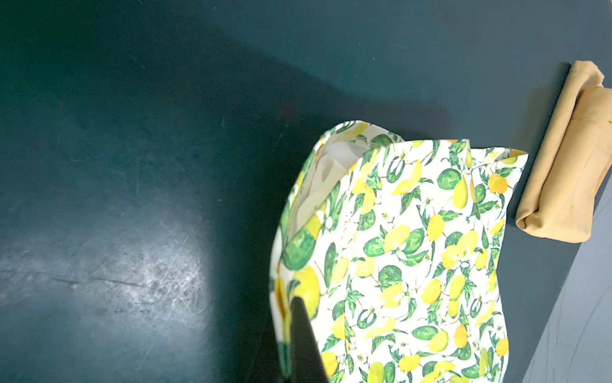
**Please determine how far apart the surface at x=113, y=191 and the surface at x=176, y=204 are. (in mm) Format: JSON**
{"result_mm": 32}

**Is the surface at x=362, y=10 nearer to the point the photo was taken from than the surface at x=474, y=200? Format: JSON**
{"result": true}

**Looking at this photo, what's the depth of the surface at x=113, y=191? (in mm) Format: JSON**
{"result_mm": 132}

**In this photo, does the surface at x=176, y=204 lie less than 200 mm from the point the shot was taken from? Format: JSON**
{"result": true}

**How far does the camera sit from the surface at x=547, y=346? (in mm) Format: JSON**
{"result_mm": 615}

